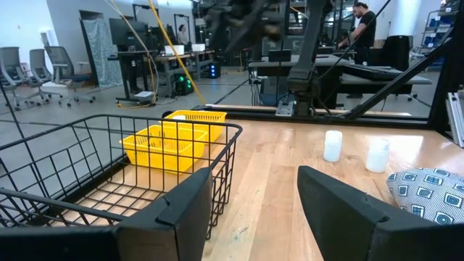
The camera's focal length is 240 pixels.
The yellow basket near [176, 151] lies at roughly 47.3 centimeters from the camera.
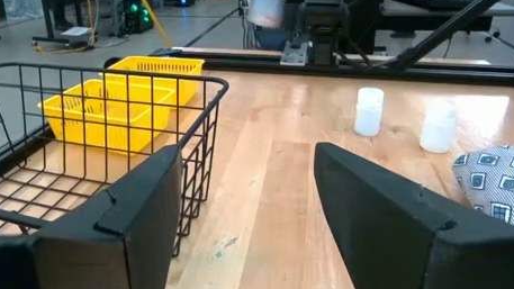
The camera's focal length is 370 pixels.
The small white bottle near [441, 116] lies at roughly 44.5 centimeters from the camera.
